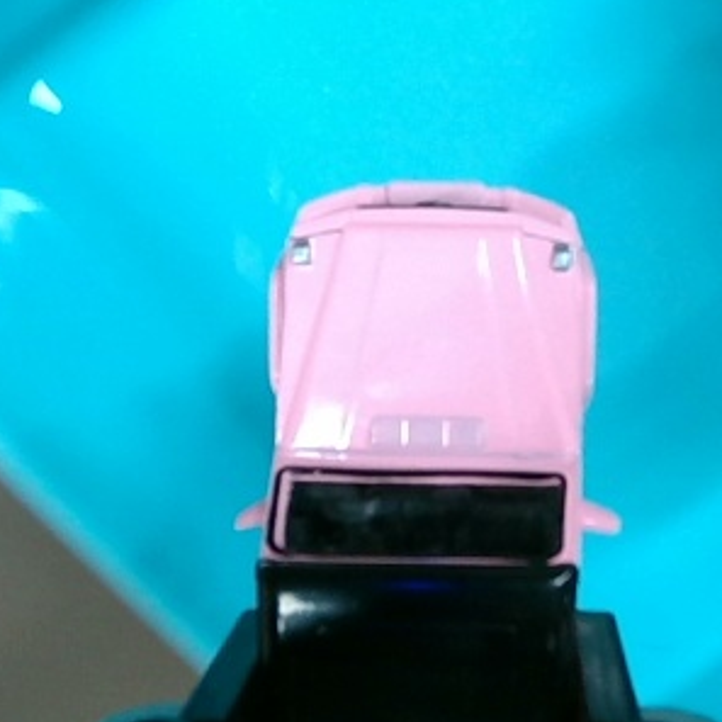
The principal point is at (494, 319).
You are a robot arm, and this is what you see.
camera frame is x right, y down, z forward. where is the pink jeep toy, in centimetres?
[-0.9, -0.3, 14.3]

